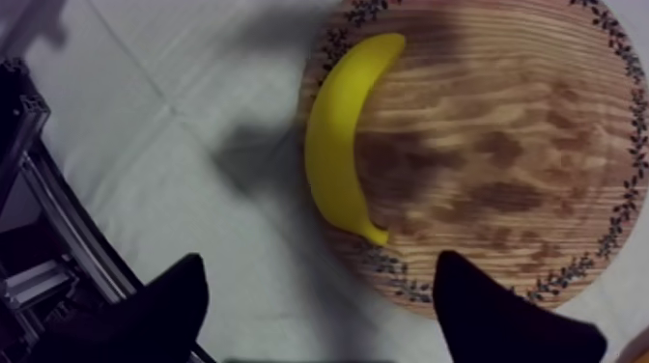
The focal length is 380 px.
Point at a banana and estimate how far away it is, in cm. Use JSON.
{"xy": [333, 145], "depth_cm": 23.7}
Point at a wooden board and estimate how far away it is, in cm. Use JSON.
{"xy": [503, 145], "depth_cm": 26.1}
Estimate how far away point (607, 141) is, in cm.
24.9
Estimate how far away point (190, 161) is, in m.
0.283
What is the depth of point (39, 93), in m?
0.288
